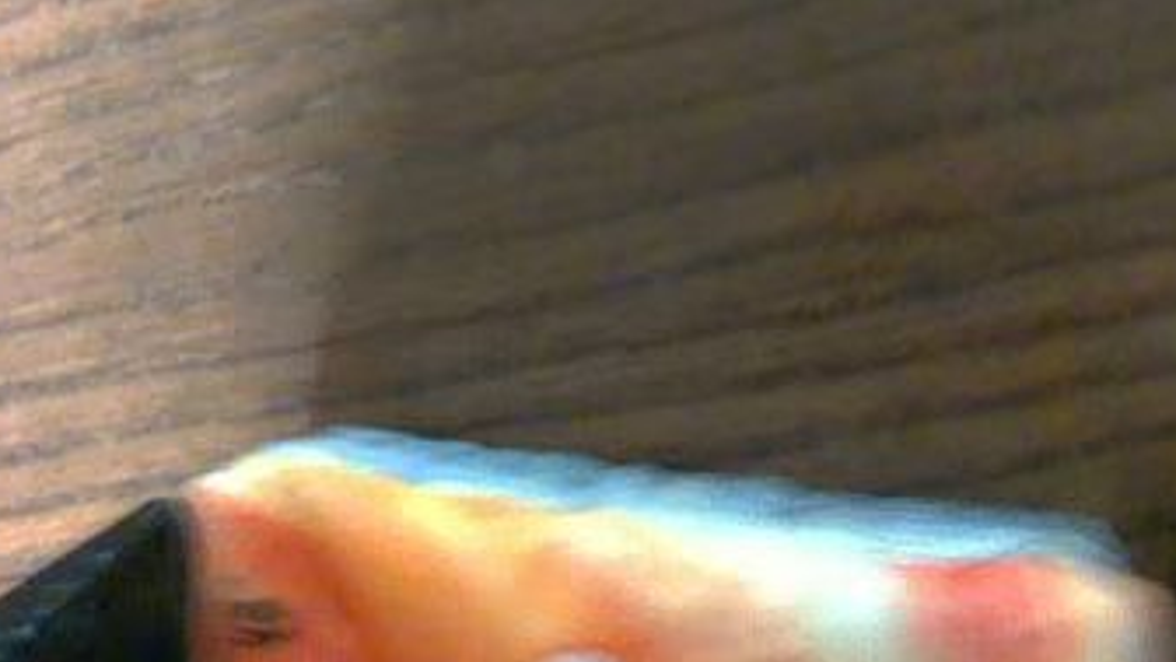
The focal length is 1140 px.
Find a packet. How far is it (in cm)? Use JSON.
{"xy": [516, 628], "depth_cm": 7.9}
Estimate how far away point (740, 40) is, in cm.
10.8
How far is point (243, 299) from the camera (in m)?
0.117
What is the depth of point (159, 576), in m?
0.087
